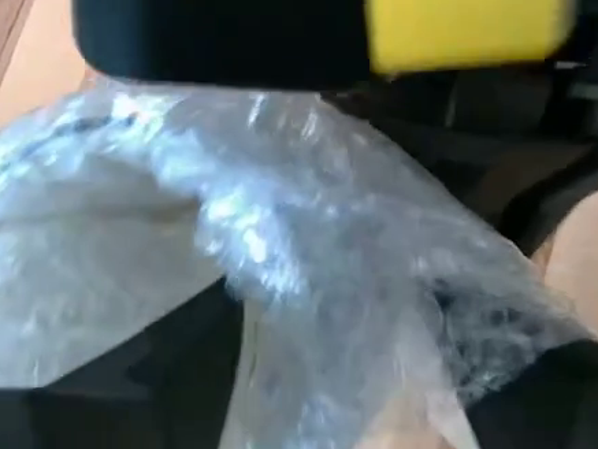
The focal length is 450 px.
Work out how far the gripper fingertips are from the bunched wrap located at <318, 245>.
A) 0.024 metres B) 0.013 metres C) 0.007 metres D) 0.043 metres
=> A)
